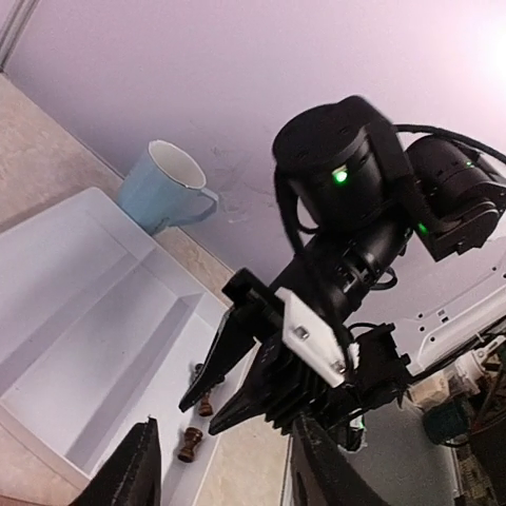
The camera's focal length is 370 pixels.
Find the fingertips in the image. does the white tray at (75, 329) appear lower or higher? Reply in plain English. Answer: In the image, the white tray at (75, 329) appears higher than the fingertips.
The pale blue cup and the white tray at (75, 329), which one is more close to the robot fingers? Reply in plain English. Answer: Relative to the fingertips, the closer of the pale blue cup and the white tray is the white tray.
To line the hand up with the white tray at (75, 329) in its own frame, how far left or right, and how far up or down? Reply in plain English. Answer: The alignment correction needed for the white tray at (75, 329) in the tool frame is 5.3 inches left and 4.6 inches down.
